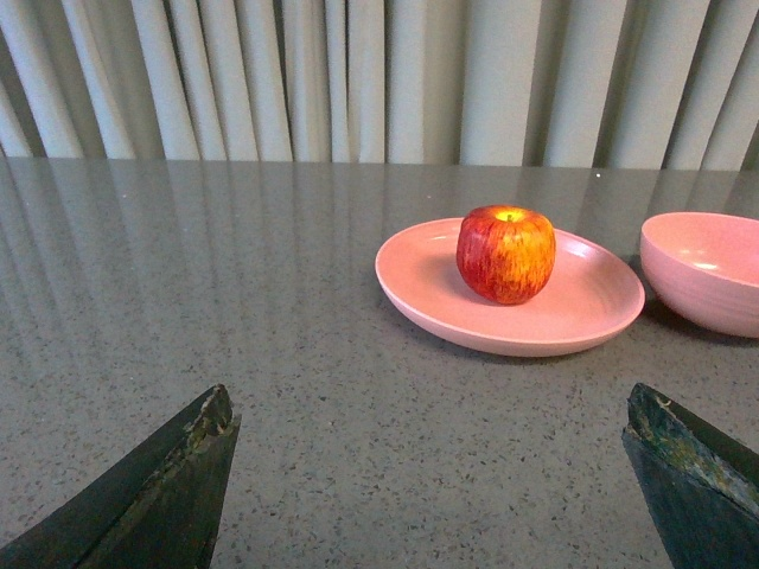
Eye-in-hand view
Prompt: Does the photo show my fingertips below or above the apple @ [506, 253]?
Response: Below.

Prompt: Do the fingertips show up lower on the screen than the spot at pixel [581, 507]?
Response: No.

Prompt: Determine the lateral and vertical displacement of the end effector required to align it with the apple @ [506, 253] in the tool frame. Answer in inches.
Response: Right: 3.0 in and down: 2.6 in.

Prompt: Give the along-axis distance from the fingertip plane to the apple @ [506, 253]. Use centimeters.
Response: About 21.0 cm.

